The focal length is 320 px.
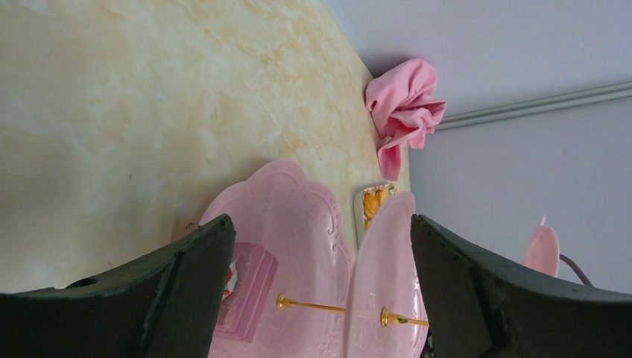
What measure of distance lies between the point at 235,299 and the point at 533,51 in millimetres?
703

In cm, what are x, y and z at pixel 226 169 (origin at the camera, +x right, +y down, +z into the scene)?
(-7.9, -0.8, 26.6)

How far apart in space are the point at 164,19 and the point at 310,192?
20.4cm

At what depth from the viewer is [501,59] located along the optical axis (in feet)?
2.119

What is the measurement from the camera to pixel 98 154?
18.1 centimetres

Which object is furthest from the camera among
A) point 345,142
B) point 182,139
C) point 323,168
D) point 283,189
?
point 345,142

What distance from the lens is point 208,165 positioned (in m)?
0.251

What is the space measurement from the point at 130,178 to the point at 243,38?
17.9cm

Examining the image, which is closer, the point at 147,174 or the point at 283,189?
the point at 147,174

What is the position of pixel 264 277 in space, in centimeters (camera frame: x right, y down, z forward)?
(-4.3, 7.6, 24.7)

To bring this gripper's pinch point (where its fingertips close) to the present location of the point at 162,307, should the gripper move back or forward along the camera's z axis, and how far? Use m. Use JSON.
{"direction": "back", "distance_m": 0.067}

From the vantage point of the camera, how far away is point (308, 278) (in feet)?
1.146

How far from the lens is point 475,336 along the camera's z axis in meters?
0.085

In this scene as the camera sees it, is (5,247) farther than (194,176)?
No

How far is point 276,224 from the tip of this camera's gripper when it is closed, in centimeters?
16.9

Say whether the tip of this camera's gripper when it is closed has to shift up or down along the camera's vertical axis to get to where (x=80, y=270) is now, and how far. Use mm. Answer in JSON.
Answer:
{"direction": "down", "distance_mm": 28}

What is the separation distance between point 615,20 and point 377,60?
40.2 cm

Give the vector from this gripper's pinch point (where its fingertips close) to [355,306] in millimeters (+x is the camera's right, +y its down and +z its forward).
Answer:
(19, 53, 32)

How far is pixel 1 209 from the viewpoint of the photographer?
0.142m

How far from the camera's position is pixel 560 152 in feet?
2.449

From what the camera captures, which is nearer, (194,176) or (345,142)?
(194,176)

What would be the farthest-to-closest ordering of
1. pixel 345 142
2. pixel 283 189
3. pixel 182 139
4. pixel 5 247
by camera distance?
pixel 345 142
pixel 283 189
pixel 182 139
pixel 5 247

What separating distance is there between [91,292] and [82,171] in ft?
0.470

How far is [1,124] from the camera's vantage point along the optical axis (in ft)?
0.478

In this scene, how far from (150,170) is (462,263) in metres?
0.192

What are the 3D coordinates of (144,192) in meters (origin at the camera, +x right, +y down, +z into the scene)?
(-0.112, 0.008, 0.202)

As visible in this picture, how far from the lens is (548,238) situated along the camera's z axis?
7.18 inches
